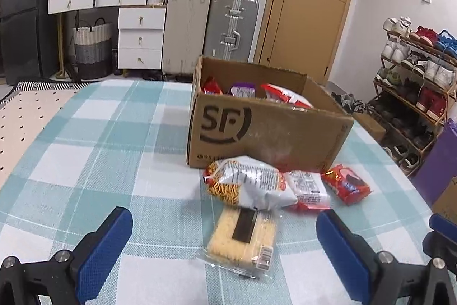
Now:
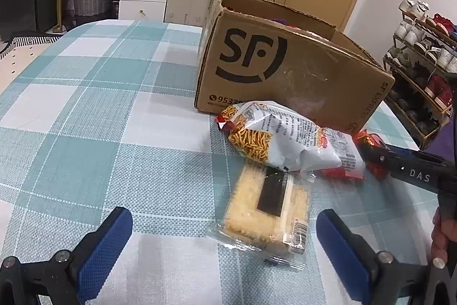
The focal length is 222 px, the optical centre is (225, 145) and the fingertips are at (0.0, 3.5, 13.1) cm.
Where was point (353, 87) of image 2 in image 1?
[313, 135]
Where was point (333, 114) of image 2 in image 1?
[301, 158]
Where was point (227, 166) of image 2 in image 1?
[212, 208]
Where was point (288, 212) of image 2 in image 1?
[257, 240]
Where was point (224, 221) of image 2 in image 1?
[208, 247]
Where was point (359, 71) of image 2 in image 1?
[316, 122]
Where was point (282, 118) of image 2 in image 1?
[247, 171]
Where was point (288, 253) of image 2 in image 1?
[256, 269]
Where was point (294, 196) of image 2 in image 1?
[262, 228]
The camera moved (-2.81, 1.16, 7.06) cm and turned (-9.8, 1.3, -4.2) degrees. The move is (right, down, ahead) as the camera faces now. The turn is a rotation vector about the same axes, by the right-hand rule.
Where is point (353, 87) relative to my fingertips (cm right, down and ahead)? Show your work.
Match in image 1: (313, 135)
Lens distortion: too large to triangulate
Depth by eye ~ 22.0 cm
Right of the camera ~ 15.0 cm
Down from the camera ~ -6.7 cm
From the fingertips = (right, down, depth) - fingertips = (15.0, -6.7, 22.0) - (0.0, 3.5, 13.1) = (15.0, -10.2, 8.9) cm
Between the fingers? no
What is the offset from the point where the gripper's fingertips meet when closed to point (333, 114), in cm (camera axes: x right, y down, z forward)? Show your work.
Match in image 1: (301, 158)
Lens distortion: too large to triangulate
Depth by eye ~ 24.9 cm
Right of the camera ~ 13.5 cm
Down from the camera ~ -3.7 cm
From the fingertips = (right, down, depth) - fingertips = (13.5, -3.7, 24.9) - (0.0, 3.5, 13.1) = (13.5, -7.2, 11.8) cm
Between the fingers? no
